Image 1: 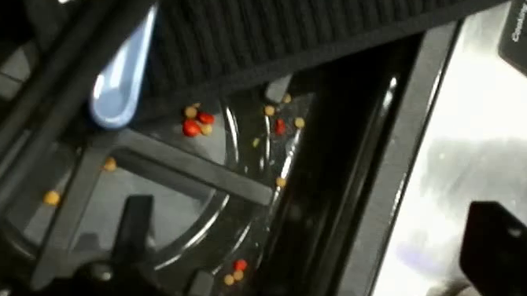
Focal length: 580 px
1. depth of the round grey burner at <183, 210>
about 265 mm
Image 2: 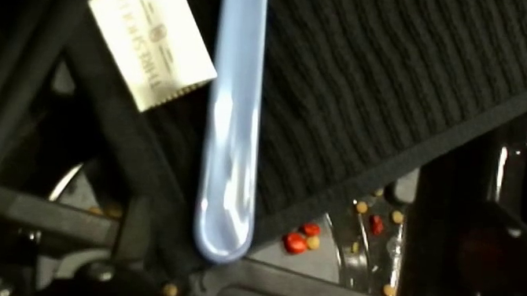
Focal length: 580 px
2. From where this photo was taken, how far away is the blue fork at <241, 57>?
about 185 mm
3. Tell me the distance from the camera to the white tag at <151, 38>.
about 181 mm
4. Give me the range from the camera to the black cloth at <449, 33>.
about 214 mm
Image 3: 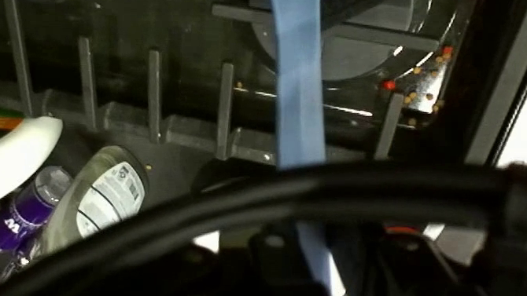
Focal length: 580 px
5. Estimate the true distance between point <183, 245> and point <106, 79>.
about 427 mm
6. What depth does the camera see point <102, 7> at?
about 484 mm
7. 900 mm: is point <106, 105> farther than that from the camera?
no
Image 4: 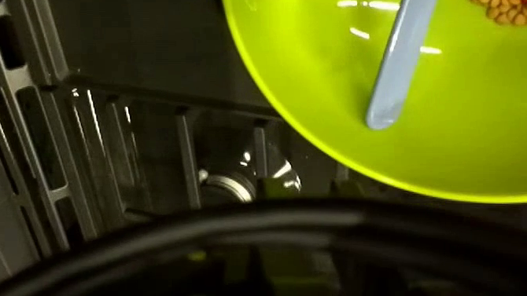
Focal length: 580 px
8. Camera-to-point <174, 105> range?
about 405 mm
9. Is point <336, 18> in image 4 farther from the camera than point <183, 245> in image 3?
yes
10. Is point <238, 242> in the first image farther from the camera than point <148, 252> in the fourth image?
yes
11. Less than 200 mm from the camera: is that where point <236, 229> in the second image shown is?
yes
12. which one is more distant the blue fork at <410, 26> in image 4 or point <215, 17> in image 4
point <215, 17> in image 4
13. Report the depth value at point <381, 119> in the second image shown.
about 201 mm
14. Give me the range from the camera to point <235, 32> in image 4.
about 238 mm
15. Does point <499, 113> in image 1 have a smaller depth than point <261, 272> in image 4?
no
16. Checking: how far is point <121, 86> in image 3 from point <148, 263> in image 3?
about 419 mm
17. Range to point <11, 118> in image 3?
about 545 mm
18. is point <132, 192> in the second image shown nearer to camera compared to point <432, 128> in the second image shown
yes
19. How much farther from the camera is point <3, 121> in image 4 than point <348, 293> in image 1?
225 mm
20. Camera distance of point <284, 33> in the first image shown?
about 243 mm
